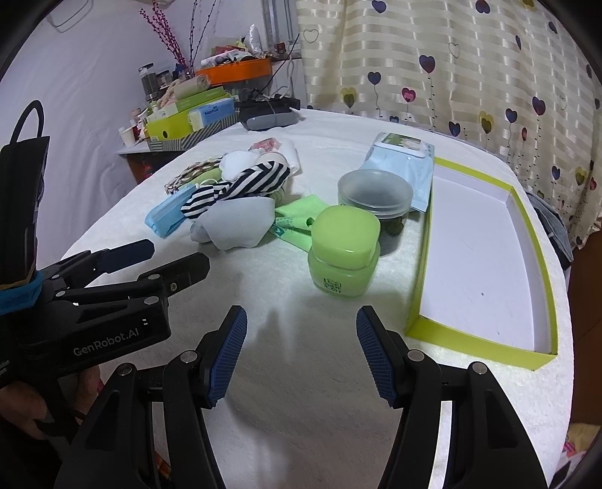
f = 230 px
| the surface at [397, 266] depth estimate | 0.202 m |
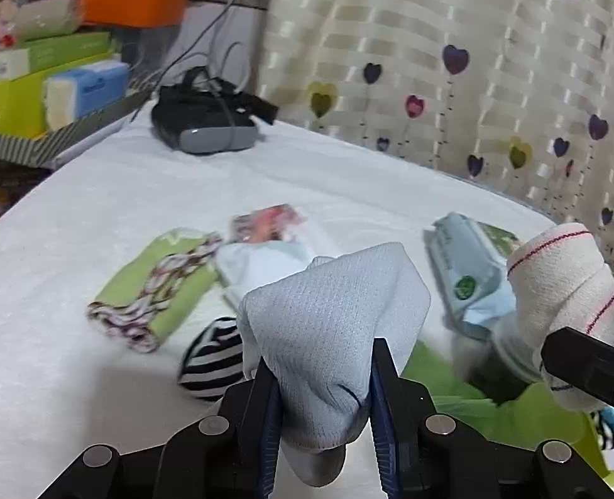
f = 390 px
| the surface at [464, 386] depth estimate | 0.259 m |
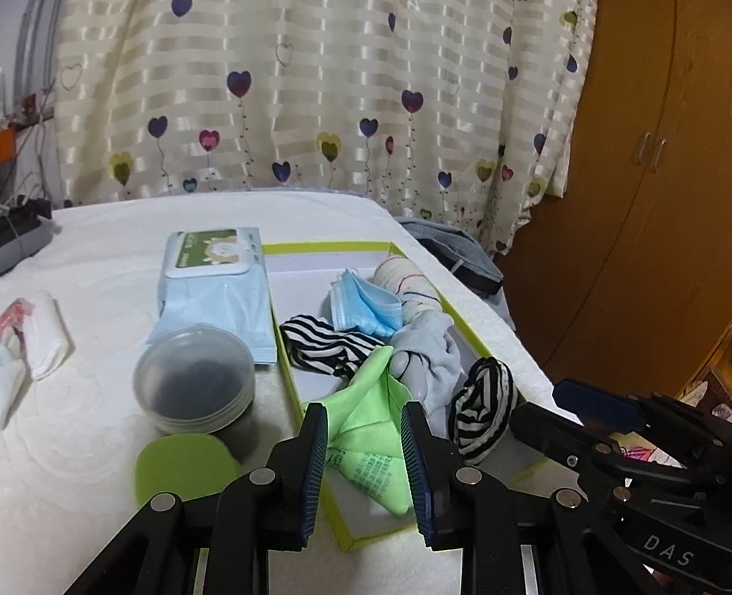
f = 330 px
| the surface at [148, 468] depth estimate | 0.106 m |
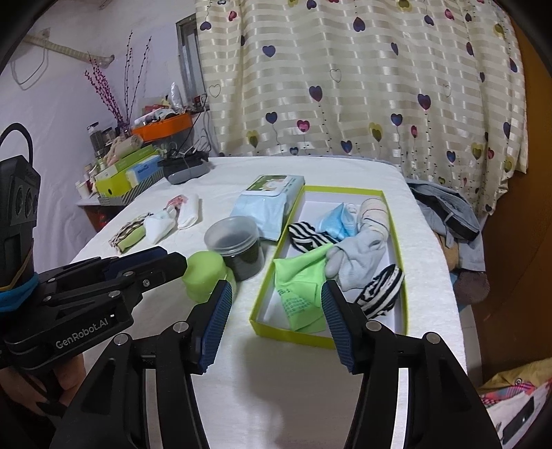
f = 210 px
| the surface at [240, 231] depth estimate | 0.262 m |
